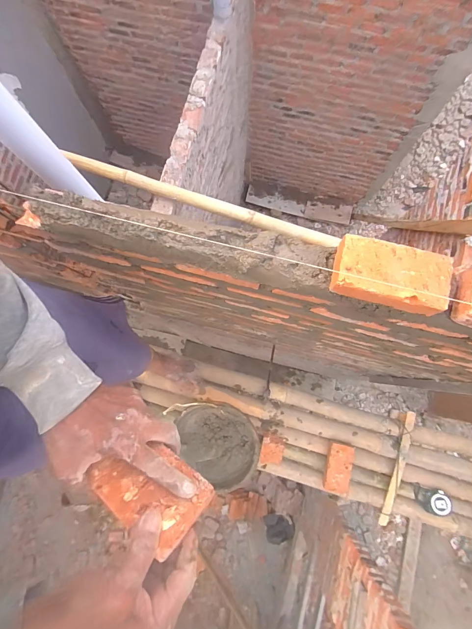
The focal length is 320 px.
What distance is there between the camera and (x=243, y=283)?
1.837 feet

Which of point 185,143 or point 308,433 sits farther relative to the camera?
point 185,143

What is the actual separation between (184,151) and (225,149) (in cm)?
93.1

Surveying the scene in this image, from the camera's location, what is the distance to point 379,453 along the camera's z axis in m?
1.204

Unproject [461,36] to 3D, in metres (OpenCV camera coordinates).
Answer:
(1.246, -1.536, 1.784)

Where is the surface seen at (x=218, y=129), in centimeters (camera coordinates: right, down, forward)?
(-11.8, -122.0, 212.6)

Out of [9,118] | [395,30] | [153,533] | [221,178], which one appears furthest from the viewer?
[221,178]

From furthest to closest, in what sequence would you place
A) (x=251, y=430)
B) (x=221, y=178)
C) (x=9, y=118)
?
(x=221, y=178), (x=251, y=430), (x=9, y=118)

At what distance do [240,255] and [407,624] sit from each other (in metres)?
1.713

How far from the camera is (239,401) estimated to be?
1244mm

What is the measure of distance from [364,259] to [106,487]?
426 mm

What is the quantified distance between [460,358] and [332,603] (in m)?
1.983

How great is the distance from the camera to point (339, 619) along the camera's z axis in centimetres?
182.4

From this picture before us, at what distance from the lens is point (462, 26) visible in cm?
173.1

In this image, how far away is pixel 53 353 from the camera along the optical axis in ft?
1.101

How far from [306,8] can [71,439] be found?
2.687 metres

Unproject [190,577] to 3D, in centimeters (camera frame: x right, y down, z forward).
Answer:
(-4.2, 24.6, 30.2)

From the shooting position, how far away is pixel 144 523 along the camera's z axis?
307 mm

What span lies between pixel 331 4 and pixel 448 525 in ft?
8.975

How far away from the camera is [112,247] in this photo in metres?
0.560

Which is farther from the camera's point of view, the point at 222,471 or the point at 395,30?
the point at 395,30

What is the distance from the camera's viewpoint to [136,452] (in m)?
0.328

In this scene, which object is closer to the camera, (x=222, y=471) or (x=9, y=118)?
(x=9, y=118)
